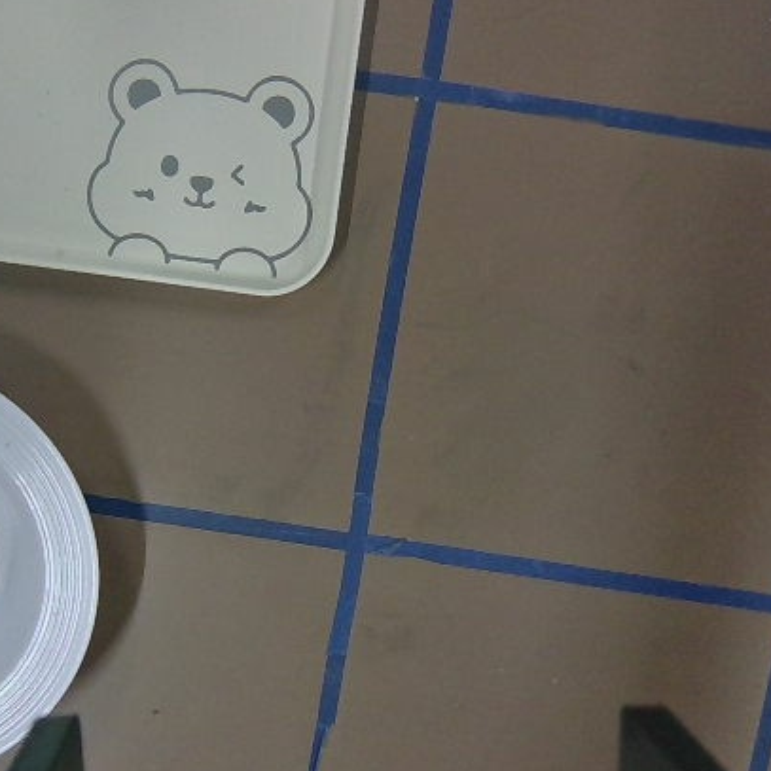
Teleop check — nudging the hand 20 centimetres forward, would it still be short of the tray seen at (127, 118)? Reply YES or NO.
YES.

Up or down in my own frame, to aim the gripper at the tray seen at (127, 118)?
Up.

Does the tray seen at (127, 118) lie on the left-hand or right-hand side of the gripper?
left

